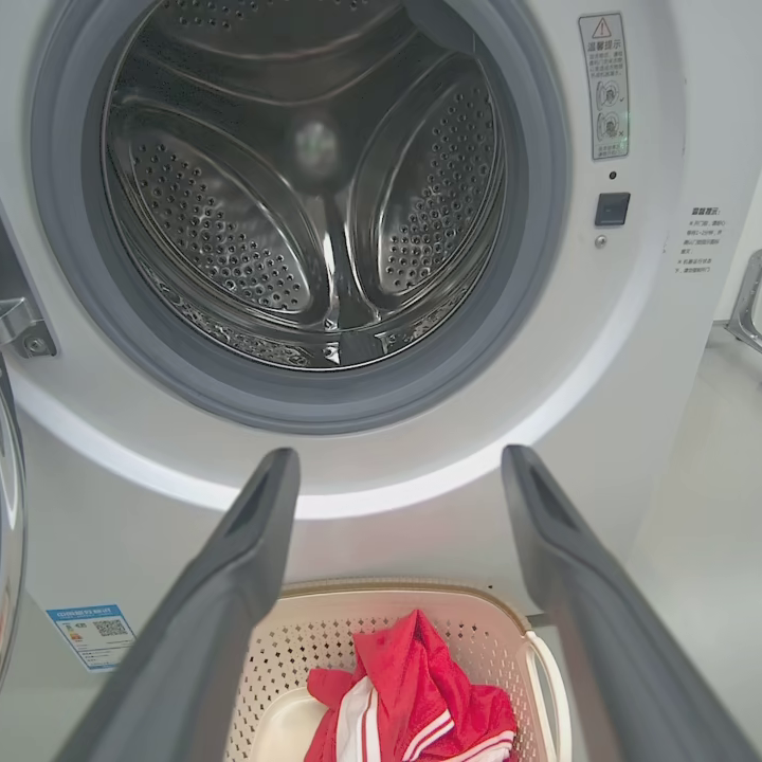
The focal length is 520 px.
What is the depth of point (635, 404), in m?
0.394
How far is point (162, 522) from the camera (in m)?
0.400
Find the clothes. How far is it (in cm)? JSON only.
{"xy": [412, 697], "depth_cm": 37.8}
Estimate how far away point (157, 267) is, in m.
0.341
